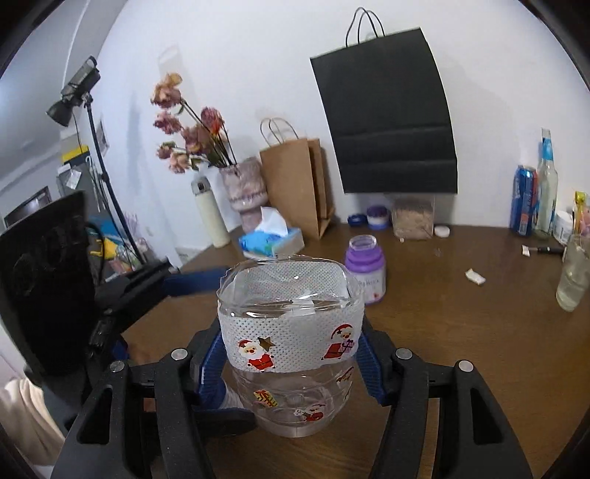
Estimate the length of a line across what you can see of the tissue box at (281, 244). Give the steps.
Actual size ≈ 14.5 cm
Endpoints: (249, 257), (302, 237)
Size in pixels = √((302 - 249)² + (257 - 237)²) = 57 px
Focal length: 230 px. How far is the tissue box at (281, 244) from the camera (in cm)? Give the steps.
Distance from the camera = focal length × actual size / size in pixels = 230 × 14.5 / 57 = 58.5 cm
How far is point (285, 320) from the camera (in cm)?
7.8
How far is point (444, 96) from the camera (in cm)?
25.2
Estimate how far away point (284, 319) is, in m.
0.078
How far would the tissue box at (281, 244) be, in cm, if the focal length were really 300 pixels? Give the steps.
Distance from the camera = focal length × actual size / size in pixels = 300 × 14.5 / 57 = 76.3 cm
